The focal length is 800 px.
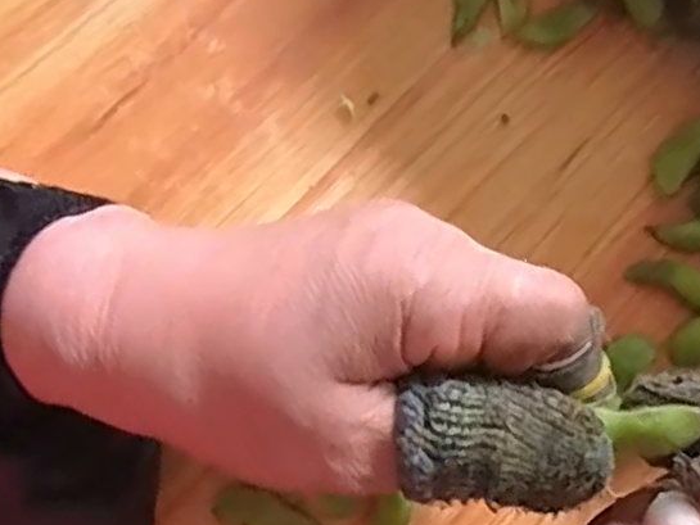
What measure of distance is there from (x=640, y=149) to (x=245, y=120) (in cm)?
13.4

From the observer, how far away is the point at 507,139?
271 millimetres

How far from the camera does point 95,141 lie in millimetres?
270

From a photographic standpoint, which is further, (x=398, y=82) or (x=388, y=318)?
(x=398, y=82)

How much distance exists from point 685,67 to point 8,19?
239 millimetres

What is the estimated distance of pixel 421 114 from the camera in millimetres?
272

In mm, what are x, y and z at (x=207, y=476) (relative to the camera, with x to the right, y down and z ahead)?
(-43, 64, 247)

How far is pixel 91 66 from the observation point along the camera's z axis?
0.905 ft

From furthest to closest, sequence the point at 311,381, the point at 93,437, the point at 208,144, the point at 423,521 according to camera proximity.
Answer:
the point at 208,144 > the point at 423,521 > the point at 93,437 > the point at 311,381

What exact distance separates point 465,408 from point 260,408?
1.75 inches

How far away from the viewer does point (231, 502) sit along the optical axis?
238 millimetres

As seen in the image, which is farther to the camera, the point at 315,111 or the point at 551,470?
the point at 315,111

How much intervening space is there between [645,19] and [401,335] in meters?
0.16

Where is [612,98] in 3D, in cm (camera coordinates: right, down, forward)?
(9.0, -5.7, 27.3)

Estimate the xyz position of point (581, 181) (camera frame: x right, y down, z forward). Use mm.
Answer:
(77, -27, 268)

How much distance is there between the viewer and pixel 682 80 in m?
0.27

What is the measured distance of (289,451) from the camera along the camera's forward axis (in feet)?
0.59

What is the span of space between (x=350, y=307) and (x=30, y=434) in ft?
0.30

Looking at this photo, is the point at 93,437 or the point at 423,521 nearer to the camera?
the point at 93,437

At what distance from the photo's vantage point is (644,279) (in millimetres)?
257

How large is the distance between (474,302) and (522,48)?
0.441 feet

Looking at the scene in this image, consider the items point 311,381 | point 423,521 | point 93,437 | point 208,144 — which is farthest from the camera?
point 208,144

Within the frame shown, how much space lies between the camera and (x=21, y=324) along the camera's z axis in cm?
18.6
